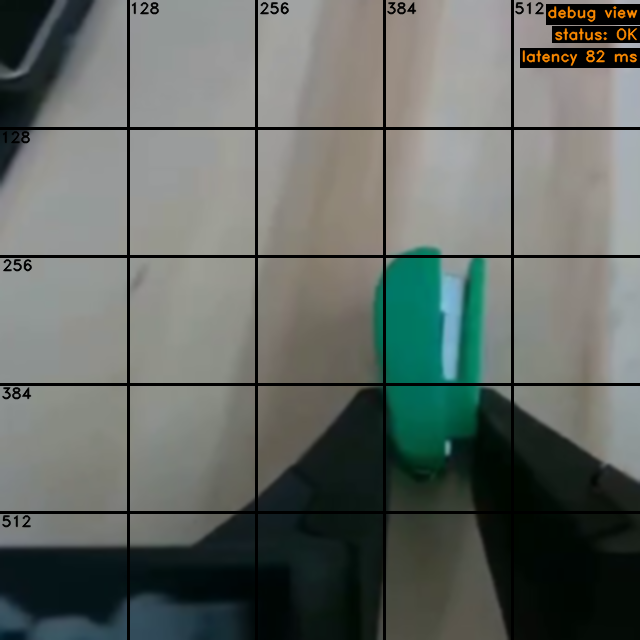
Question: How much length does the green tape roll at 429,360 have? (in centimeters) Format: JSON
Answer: {"estimate_cm": 3.9}

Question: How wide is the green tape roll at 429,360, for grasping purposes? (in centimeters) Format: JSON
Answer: {"estimate_cm": 1.7}

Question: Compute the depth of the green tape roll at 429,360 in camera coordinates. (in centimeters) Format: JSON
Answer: {"estimate_cm": 9.9}

